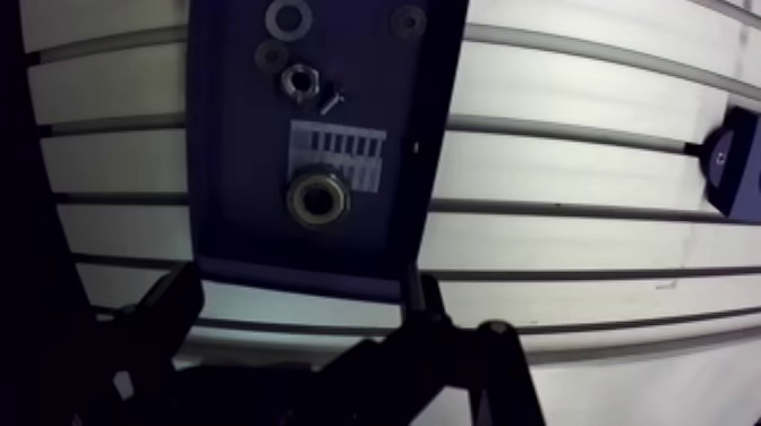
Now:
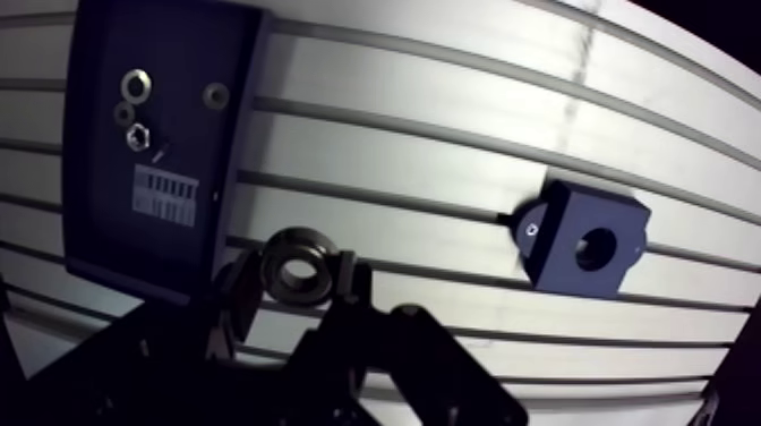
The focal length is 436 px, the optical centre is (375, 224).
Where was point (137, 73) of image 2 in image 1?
[290, 1]
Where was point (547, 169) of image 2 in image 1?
[729, 96]
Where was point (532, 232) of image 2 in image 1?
[721, 161]
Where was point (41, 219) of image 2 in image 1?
[146, 217]
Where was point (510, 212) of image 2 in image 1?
[700, 141]
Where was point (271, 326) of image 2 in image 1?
[463, 300]
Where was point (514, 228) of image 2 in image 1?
[706, 158]
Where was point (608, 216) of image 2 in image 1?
out of view
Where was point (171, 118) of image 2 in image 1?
[344, 55]
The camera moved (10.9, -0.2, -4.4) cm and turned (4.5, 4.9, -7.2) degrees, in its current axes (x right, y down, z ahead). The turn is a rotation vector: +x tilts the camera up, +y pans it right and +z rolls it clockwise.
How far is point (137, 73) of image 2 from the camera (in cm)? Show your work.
Match in image 1: (290, 1)
Lens distortion: too large to triangulate
Estimated depth ~ 23.6 cm
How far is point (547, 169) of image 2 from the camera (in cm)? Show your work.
Match in image 1: (729, 96)
Lens distortion: too large to triangulate
Estimated depth ~ 27.9 cm
